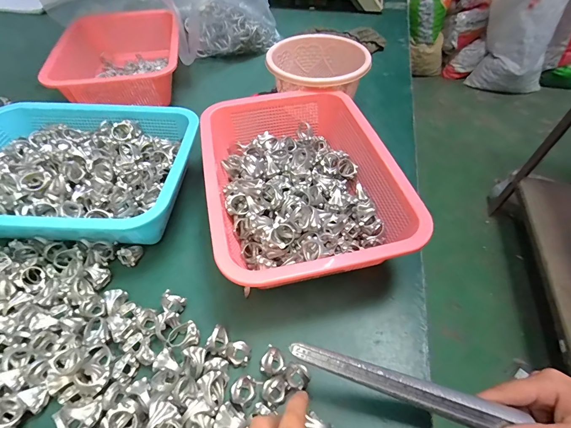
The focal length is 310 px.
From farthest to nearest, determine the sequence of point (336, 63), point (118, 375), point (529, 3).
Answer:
point (529, 3) > point (336, 63) > point (118, 375)

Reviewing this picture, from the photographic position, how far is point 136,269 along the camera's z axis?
33.5cm

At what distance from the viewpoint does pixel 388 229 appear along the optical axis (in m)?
0.33

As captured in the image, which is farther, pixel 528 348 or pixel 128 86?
pixel 528 348

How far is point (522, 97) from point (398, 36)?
6.193 ft

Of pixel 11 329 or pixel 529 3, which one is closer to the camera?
pixel 11 329

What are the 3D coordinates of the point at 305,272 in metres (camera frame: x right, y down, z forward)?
(0.016, 0.048, 0.255)

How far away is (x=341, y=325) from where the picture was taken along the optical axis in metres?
0.29

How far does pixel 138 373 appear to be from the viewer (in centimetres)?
26.7

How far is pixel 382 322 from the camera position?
0.971 ft

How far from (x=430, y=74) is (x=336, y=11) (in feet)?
4.92

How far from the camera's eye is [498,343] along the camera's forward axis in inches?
39.54

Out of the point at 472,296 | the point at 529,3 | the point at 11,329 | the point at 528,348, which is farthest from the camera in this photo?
the point at 529,3

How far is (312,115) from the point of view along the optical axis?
0.44 metres

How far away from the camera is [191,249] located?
1.133 feet

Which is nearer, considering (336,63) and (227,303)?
(227,303)

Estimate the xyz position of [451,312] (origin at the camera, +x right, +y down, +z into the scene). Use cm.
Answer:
(57.2, 34.1, 107.8)

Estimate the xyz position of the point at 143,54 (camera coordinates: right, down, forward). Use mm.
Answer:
(-292, -328, 644)

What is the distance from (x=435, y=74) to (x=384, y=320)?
2.15 meters

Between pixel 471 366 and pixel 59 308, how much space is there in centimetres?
113.5

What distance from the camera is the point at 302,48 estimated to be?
0.51m

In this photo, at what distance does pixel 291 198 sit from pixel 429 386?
7.35 inches

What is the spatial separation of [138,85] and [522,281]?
1381 millimetres
